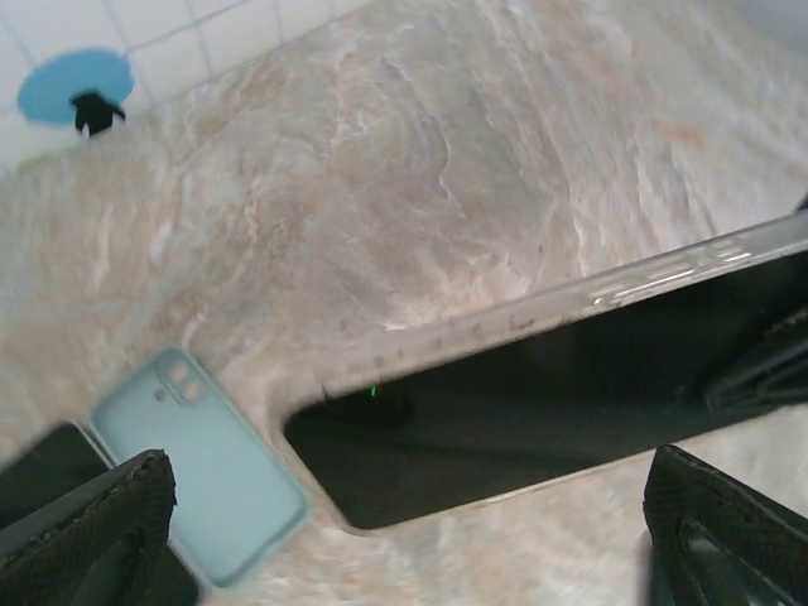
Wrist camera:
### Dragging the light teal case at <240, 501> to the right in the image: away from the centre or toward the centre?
Toward the centre.

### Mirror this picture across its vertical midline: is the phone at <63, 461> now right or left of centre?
Right.

